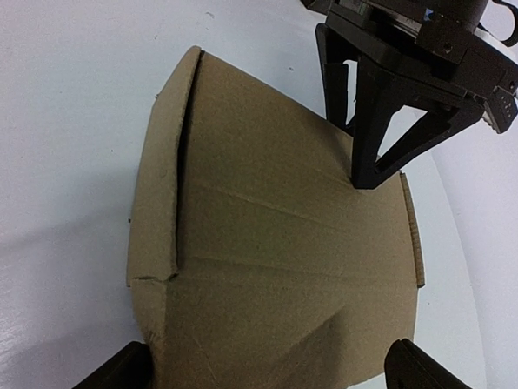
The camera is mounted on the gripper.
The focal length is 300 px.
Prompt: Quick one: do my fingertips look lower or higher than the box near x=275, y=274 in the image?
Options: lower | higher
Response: lower

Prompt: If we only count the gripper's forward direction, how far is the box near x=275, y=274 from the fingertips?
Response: 2.5 cm

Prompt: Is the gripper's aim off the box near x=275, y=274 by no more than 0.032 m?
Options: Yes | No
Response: Yes

